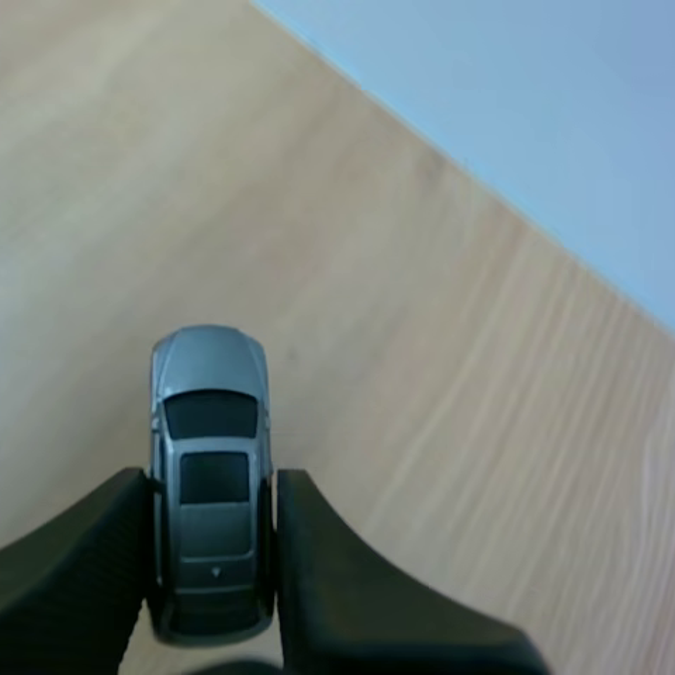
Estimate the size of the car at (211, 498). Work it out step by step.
Physical size ~ 6.5 cm
Edges: (211, 325), (211, 643)
Size in pixels = 643 - 325 = 318 px
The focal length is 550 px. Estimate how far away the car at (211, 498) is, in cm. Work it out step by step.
Depth = focal length * physical size / size in pixels = 550 * 6.5 / 318 = 11.2 cm
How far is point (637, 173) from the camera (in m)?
0.191
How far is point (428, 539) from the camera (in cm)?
17.7
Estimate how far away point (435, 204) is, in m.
0.223
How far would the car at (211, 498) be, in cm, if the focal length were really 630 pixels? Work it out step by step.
Depth = focal length * physical size / size in pixels = 630 * 6.5 / 318 = 12.9 cm
